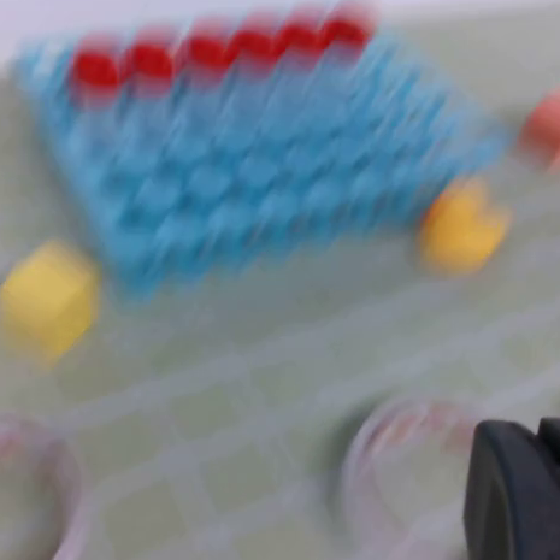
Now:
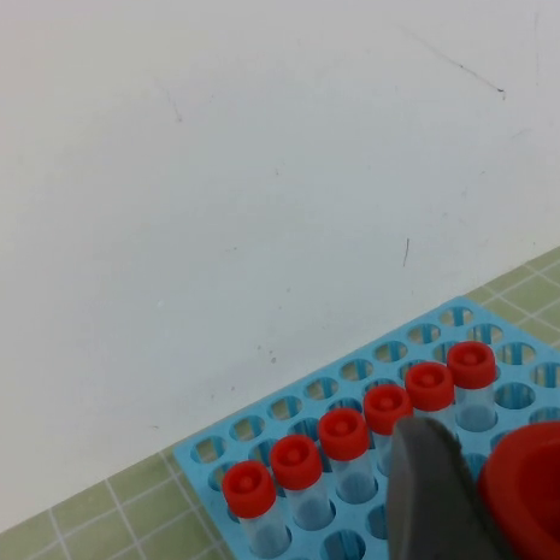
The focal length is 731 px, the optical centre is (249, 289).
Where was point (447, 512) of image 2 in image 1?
on the gripper
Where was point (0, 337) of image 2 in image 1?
out of view
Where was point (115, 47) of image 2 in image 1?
out of view
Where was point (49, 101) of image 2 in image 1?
out of view
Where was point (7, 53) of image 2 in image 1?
out of view
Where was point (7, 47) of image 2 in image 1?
out of view
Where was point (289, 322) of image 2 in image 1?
out of view
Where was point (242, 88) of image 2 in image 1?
out of view
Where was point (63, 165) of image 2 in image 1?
out of view
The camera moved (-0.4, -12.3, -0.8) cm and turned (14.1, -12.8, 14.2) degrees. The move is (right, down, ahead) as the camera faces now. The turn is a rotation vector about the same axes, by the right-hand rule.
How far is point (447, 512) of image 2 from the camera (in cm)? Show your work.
In image 1: it moves with the camera, so can't triangulate
Estimated depth ~ 8.4 cm
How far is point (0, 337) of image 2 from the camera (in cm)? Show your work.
In image 1: out of view, so can't triangulate
Estimated depth ~ 51.0 cm
